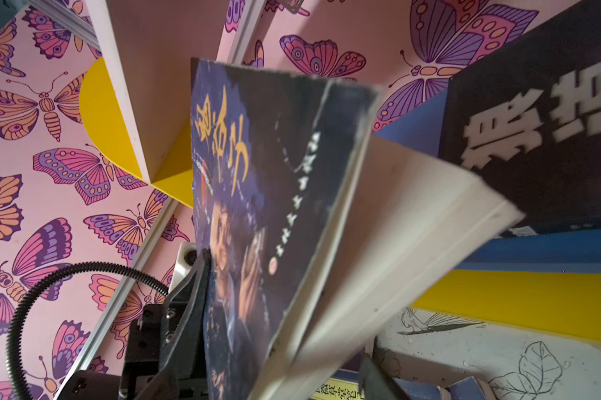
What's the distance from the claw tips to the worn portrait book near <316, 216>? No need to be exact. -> 6 centimetres
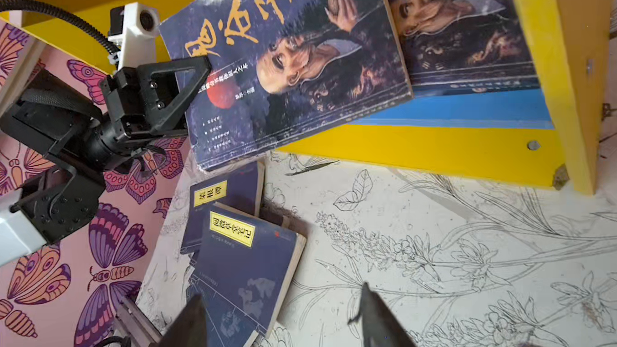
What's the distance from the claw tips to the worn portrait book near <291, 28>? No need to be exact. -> 21 centimetres
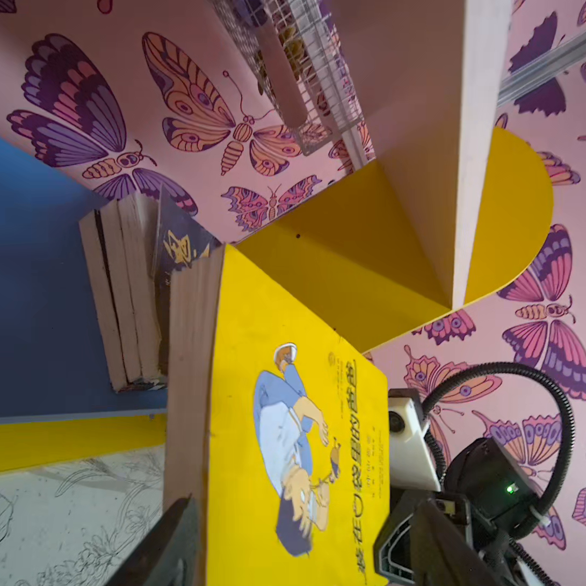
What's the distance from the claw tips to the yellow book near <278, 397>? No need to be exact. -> 8 centimetres
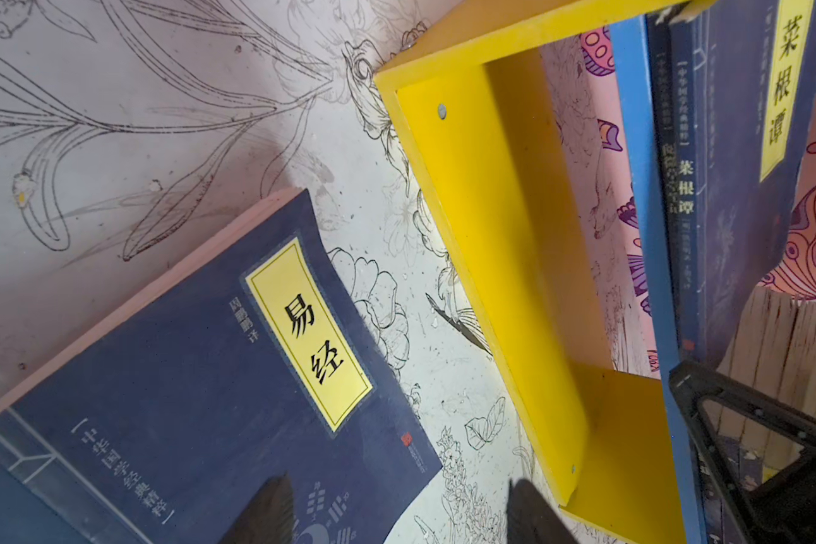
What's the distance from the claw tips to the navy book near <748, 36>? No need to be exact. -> 22 centimetres
